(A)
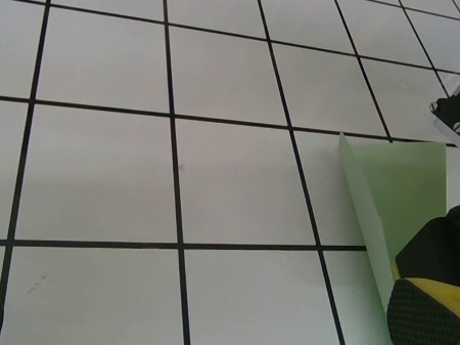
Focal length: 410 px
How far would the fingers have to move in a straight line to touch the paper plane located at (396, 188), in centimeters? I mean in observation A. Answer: 26.3
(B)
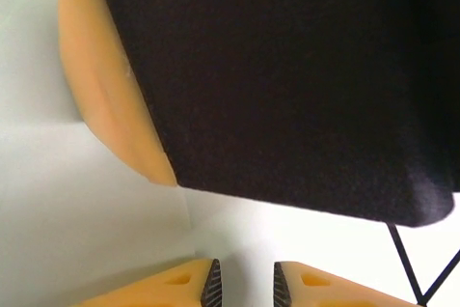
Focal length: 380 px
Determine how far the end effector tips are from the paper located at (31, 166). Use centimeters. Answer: 5.5
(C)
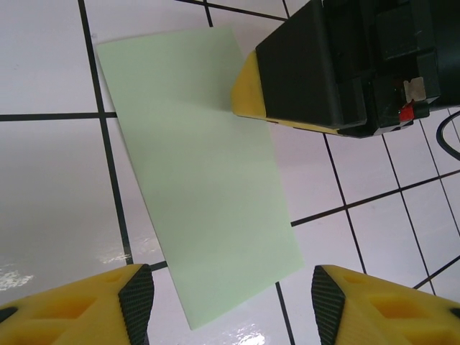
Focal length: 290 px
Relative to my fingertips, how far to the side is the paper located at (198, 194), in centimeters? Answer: 2.3 left
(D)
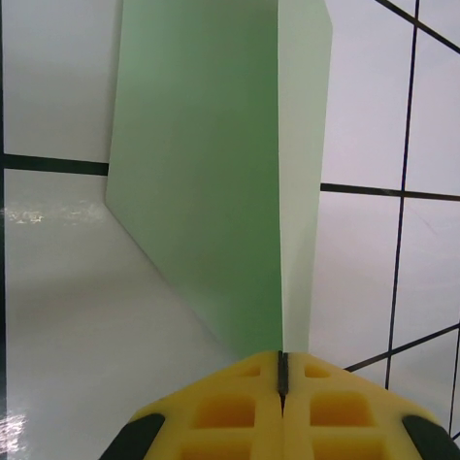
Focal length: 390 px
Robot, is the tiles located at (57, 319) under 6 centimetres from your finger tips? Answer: no
